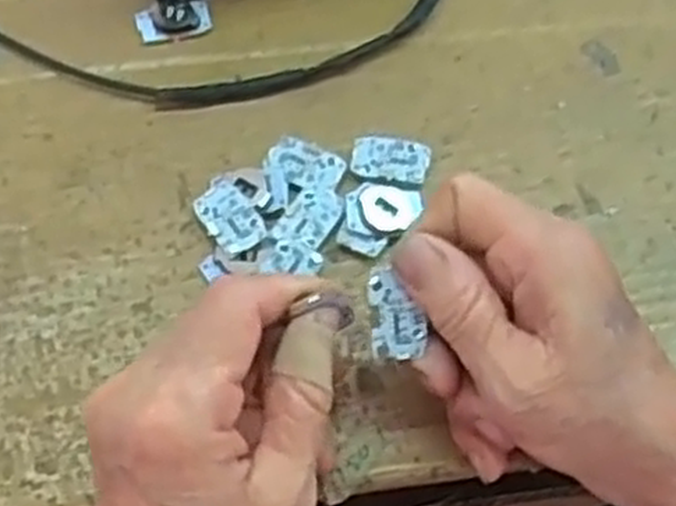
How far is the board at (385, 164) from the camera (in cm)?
38.4
